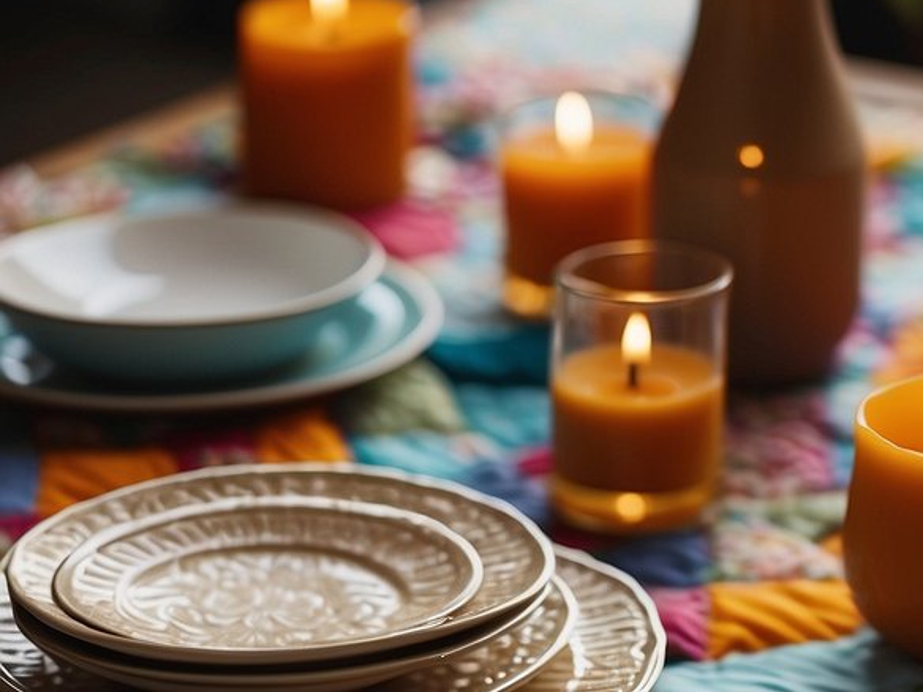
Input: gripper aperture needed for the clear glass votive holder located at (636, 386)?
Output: 56 millimetres
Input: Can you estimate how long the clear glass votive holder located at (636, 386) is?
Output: 97 millimetres
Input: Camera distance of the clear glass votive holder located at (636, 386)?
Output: 1145 millimetres
